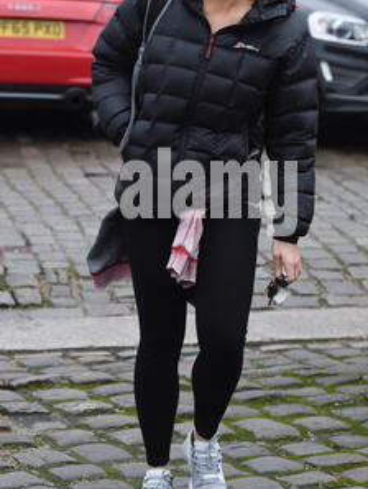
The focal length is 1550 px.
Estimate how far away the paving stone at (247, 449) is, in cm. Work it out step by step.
Edges: (221, 450), (268, 450)
True size: about 15.9 cm
Size in the image = 268 - 221 = 47 px
Distance = focal length * true size / size in the image = 1550 * 15.9 / 47 = 524.4 cm
